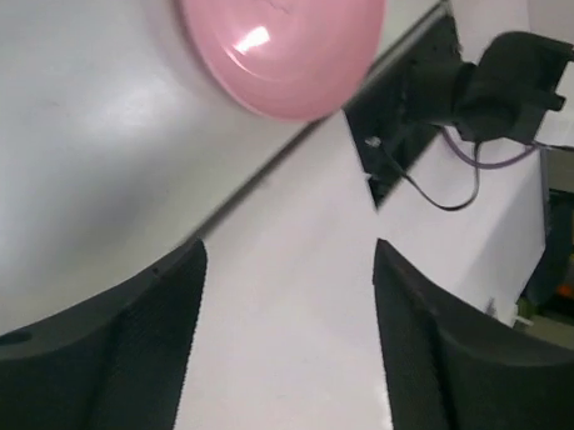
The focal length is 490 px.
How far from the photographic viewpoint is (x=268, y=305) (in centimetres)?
42.2

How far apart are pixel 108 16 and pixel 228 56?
8.1cm

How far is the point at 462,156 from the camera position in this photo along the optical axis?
60.0 centimetres

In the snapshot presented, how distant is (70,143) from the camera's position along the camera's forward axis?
280 millimetres

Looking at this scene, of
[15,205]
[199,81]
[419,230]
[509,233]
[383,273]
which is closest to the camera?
[383,273]

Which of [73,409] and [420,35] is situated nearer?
[73,409]

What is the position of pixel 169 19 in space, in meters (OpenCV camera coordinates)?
(-0.073, -0.121, 0.301)

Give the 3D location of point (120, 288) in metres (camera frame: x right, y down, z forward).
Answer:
(-0.035, 0.015, 0.106)

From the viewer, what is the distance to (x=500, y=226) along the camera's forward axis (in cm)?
76.5

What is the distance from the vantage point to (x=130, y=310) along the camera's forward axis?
92 mm

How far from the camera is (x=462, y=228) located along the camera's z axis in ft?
2.163

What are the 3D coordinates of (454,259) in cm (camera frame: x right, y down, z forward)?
(22.9, 6.0, 66.6)

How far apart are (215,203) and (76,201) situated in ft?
0.328

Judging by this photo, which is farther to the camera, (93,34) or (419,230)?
(419,230)

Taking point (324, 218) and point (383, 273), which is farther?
point (324, 218)

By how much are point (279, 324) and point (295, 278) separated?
0.043m

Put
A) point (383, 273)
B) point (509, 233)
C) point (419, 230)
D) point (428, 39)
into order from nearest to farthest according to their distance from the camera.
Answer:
point (383, 273)
point (428, 39)
point (419, 230)
point (509, 233)

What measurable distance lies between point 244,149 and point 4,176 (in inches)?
6.33

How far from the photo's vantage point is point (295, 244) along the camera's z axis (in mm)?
427

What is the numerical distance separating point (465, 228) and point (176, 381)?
61.2cm

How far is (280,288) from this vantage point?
428 millimetres

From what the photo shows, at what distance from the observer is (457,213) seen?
64.0 cm

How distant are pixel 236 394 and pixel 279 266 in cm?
11.3
